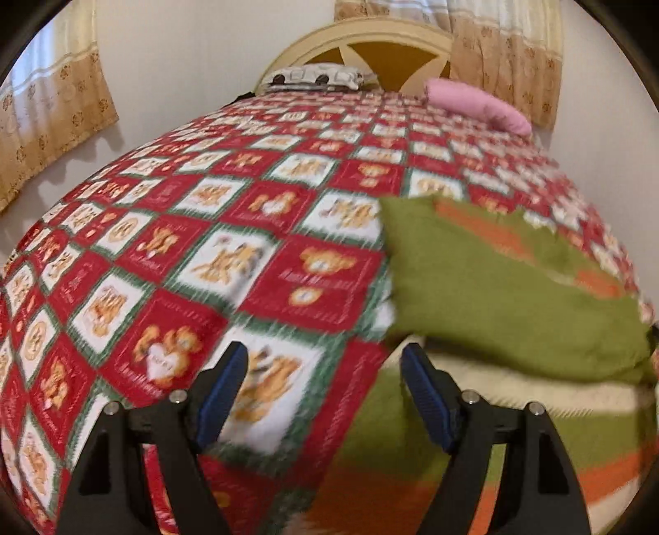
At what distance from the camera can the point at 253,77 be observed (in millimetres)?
1320

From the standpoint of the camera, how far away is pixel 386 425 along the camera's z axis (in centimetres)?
10.2

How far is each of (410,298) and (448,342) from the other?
1.44 inches

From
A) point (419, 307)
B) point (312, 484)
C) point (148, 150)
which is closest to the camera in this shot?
point (312, 484)

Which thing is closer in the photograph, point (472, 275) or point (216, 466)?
point (216, 466)

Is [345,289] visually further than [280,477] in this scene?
Yes

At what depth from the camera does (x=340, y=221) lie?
0.800ft

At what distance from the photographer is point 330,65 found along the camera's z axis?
97.7 centimetres

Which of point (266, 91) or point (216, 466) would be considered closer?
point (216, 466)

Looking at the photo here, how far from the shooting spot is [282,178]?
309 millimetres

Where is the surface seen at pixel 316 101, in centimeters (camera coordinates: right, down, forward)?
(-2.2, -68.0, 78.0)

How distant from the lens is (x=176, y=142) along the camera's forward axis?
1.681 feet

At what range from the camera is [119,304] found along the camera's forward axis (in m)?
0.174

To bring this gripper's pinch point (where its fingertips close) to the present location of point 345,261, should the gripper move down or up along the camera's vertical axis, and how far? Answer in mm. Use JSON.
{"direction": "up", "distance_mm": 51}

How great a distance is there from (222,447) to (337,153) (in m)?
0.398

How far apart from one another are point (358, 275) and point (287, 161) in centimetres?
24.2

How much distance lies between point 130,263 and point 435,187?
1.228 feet

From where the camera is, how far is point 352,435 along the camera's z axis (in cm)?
10.1

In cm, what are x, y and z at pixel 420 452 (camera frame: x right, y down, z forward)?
(4.7, 8.2, 9.2)

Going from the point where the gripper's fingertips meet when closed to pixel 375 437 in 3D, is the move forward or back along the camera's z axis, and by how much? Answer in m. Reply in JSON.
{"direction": "back", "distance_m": 0.031}

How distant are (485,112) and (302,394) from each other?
1.215 meters

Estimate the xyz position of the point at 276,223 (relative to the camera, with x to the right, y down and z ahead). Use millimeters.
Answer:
(-45, -57, 243)

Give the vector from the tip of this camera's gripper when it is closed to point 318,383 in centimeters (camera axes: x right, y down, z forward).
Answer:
(-0.1, 2.1, -0.2)

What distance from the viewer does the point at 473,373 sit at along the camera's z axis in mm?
120

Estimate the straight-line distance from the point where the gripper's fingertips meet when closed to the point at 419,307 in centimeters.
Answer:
6.2

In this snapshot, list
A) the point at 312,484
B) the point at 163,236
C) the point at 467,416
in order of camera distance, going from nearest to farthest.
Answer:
the point at 467,416 → the point at 312,484 → the point at 163,236

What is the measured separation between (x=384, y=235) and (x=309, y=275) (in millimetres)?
84
